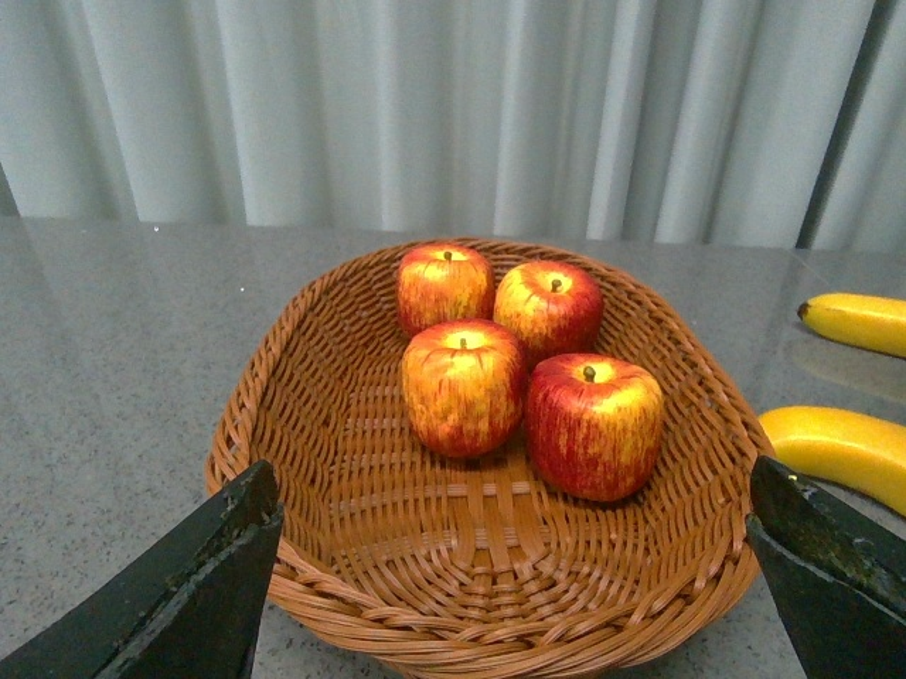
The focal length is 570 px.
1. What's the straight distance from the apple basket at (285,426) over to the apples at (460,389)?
8.7 centimeters
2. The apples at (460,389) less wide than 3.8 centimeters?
no
